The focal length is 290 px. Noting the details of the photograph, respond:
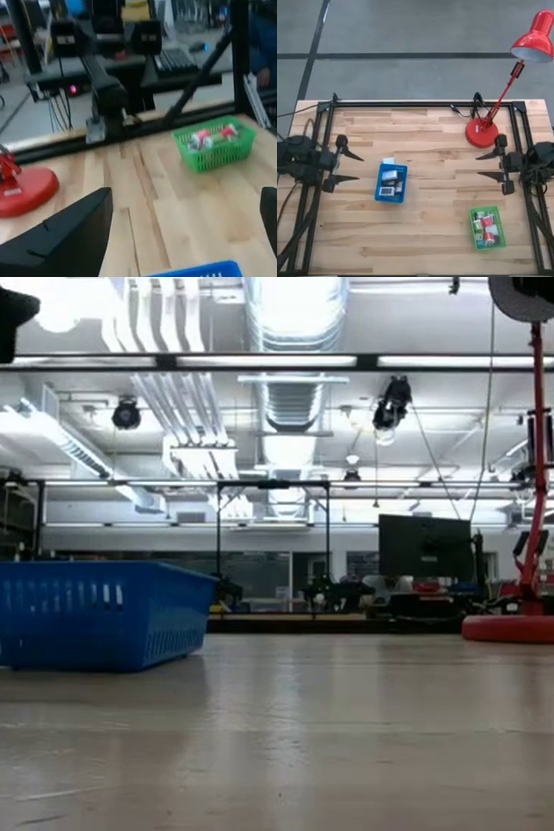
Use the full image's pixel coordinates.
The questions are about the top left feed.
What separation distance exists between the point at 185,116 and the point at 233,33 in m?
0.245

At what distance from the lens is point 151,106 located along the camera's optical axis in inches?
43.28

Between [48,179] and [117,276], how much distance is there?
11.75 inches

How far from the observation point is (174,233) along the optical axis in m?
0.438

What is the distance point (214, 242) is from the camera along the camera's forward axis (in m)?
0.404

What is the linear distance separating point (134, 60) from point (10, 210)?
2.247 ft

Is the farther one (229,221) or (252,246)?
(229,221)

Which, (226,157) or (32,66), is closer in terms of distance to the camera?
(226,157)

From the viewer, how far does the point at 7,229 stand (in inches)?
21.07

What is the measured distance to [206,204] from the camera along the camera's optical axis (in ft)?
1.574

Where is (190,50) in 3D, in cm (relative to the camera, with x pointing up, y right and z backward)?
(42.0, 25.1, -135.7)

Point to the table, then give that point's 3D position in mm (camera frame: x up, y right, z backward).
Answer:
(178, 211), at (-125, 69, -480)

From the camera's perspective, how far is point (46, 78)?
108.9cm

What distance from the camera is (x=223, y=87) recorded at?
102.1 centimetres

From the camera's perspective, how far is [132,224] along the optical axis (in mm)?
476

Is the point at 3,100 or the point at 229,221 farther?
the point at 3,100

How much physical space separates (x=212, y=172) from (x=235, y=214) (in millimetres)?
129

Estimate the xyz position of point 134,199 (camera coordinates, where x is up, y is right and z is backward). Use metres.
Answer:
(-0.115, -0.007, -0.537)
